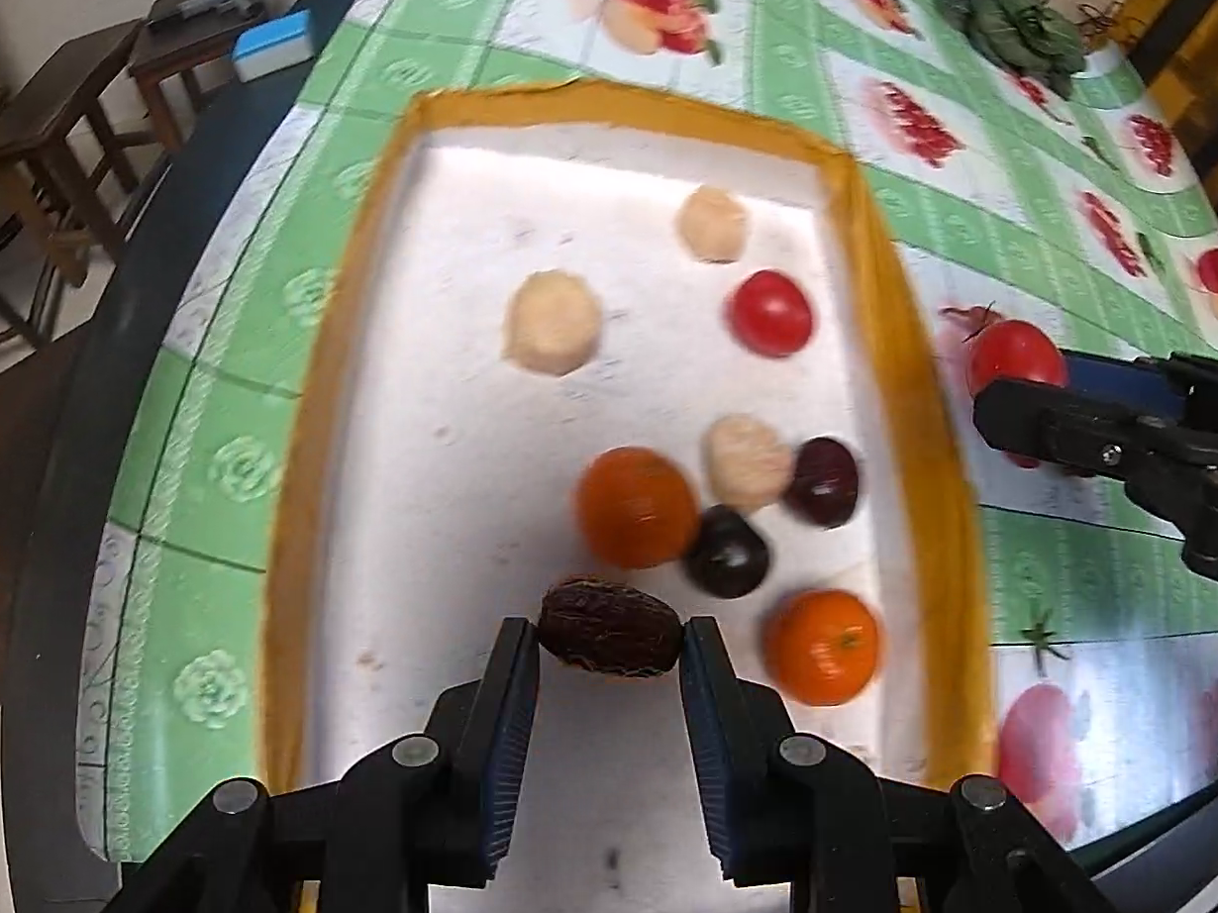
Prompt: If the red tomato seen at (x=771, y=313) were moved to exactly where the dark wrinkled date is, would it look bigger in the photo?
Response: Yes.

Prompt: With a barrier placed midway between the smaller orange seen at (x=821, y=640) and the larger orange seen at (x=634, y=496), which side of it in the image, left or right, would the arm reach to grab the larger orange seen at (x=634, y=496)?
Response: Left.

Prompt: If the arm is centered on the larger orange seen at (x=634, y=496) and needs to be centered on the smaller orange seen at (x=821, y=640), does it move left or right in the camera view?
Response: Right.

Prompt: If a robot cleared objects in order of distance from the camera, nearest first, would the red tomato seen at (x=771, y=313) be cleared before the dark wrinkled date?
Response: No.

